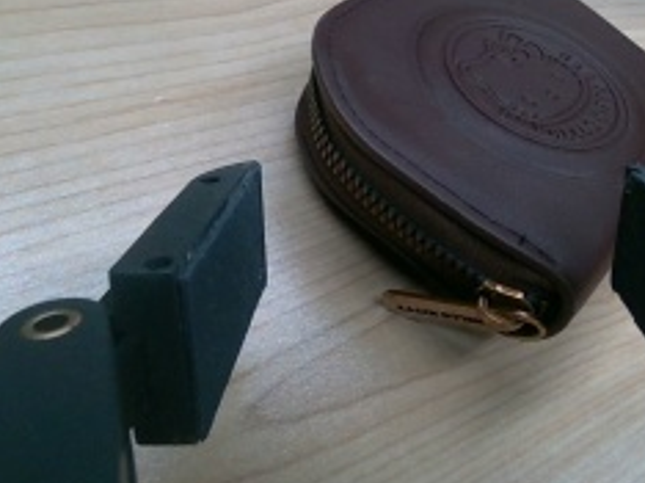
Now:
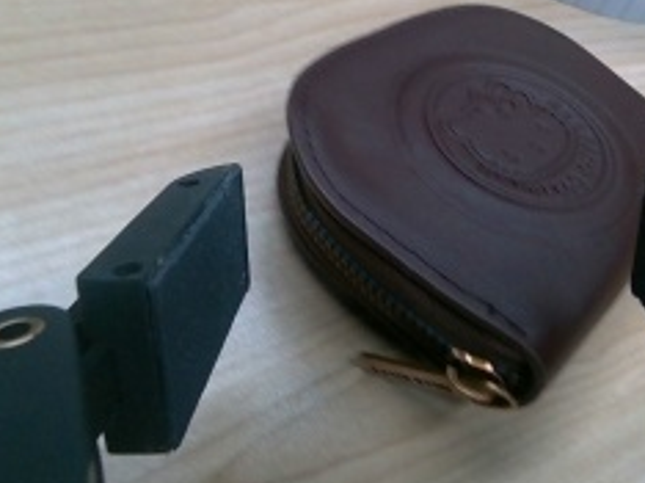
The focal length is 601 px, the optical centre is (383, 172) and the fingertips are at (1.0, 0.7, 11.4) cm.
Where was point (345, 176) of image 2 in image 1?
[372, 114]
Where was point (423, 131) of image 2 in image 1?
[444, 75]
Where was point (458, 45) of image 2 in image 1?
out of view
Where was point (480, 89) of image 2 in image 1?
[495, 40]
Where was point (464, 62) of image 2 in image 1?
[477, 14]
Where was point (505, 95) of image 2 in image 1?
[519, 45]
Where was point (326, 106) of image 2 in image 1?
[349, 49]
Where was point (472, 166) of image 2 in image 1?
[493, 109]
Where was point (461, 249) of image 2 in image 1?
[489, 184]
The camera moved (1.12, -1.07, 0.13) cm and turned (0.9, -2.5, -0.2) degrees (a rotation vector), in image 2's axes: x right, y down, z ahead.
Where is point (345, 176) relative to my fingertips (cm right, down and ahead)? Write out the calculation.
In image 1: (372, 114)
Lens distortion: small
With the camera's turn undone = (372, 114) rotated by (-0.9, 2.5, 0.2) degrees = (398, 124)
Parallax in x = 398 - 345 = 53 px
Pixels from centre = 398 - 383 = 15 px
Depth = (focal length * move right - pixels from centre * move ahead) / parallax = (601 * 1.12 - 15 * 0.13) / 53 = (673.12 - 1.95) / 53 = 671.17 / 53 = 12.7 cm
Right of the camera = (x - centre x) * depth / focal length = (345 - 383) * 12.7 / 601 = -0.8 cm
Down from the camera = (y - centre y) * depth / focal length = (176 - 172) * 12.7 / 601 = 0.1 cm
Offset = (right, down, depth) - fingertips = (-0.8, 0.1, 12.7) - (1.0, 0.7, 11.4) = (-1.8, -0.6, 1.3) cm
Between the fingers? maybe
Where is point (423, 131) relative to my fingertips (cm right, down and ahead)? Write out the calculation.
In image 1: (444, 75)
Lens distortion: small
With the camera's turn undone = (444, 75) rotated by (-0.9, 2.5, 0.2) degrees = (471, 84)
Parallax in x = 471 - 423 = 48 px
Pixels from centre = 471 - 383 = 88 px
Depth = (focal length * move right - pixels from centre * move ahead) / parallax = (601 * 1.12 - 88 * 0.13) / 48 = (673.12 - 11.44) / 48 = 661.68 / 48 = 13.8 cm
Right of the camera = (x - centre x) * depth / focal length = (423 - 383) * 13.8 / 601 = 0.9 cm
Down from the camera = (y - centre y) * depth / focal length = (131 - 172) * 13.8 / 601 = -0.9 cm
Offset = (right, down, depth) - fingertips = (0.9, -0.9, 13.8) - (1.0, 0.7, 11.4) = (-0.1, -1.6, 2.4) cm
Between the fingers? no
